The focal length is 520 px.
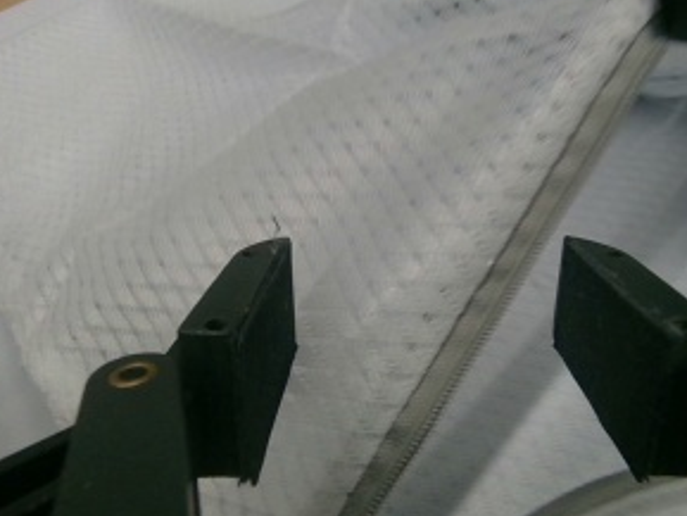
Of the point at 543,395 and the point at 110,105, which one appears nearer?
the point at 543,395

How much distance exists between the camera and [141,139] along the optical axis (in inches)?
8.72

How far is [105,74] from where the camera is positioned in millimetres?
257

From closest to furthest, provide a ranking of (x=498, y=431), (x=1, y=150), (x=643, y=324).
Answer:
(x=643, y=324) → (x=498, y=431) → (x=1, y=150)

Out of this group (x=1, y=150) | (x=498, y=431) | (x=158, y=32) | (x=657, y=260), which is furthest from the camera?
(x=158, y=32)

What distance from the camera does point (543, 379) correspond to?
0.143 m

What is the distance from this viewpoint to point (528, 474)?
0.130 meters

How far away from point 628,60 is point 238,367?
0.308 ft

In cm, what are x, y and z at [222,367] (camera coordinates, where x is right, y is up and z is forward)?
(-1.5, -1.4, 6.7)

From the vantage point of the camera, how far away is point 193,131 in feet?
0.724

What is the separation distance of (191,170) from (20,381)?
0.301 feet

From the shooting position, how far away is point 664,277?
0.516 ft

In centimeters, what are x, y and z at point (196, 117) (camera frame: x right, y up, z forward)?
(-6.4, 6.1, 22.7)

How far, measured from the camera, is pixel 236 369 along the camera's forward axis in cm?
6.7

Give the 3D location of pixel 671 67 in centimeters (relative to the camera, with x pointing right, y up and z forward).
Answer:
(14.1, 8.2, 21.1)

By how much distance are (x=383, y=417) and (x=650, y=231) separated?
0.434ft

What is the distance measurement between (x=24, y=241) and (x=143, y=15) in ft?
0.498

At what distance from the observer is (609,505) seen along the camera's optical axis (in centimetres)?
12.4

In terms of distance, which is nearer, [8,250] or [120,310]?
[120,310]

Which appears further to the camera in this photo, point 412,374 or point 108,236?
point 108,236

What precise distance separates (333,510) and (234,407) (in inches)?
1.21

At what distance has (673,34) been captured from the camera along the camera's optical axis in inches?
3.97

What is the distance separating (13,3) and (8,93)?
11.7cm
